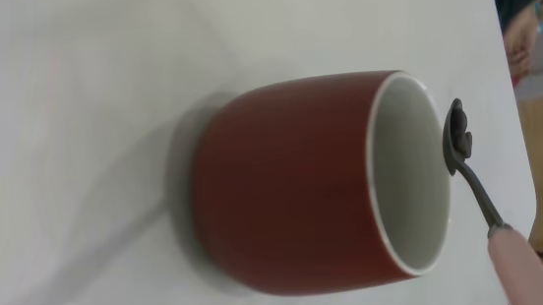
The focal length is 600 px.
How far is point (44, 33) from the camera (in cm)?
21.3
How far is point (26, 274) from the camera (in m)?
0.199
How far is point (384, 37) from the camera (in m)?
0.453
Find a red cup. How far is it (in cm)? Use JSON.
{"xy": [322, 191], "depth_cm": 21.7}
